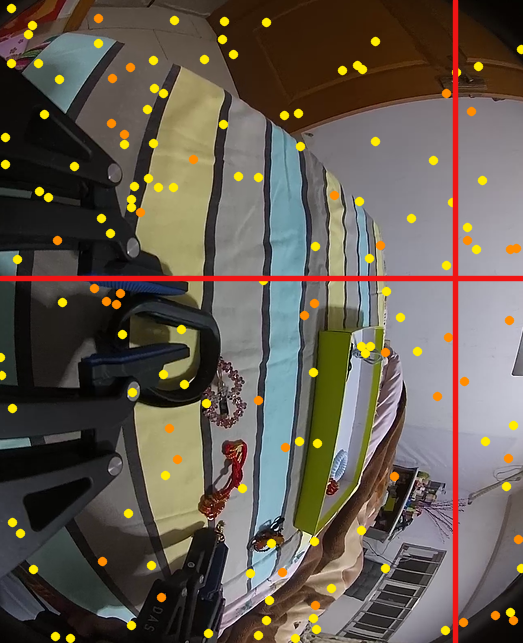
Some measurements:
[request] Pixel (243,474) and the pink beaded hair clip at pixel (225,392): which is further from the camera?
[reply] Pixel (243,474)
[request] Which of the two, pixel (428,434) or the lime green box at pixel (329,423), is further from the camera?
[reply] Pixel (428,434)
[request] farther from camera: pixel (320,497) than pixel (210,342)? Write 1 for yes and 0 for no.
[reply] 1
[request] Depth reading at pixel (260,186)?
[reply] About 6.8 inches
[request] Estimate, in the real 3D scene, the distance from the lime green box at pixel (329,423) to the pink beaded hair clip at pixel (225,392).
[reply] About 5.4 inches
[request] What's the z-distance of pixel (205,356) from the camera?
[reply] About 5.5 inches
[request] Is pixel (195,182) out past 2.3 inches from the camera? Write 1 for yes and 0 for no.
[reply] 1
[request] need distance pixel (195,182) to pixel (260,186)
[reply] About 2.5 inches
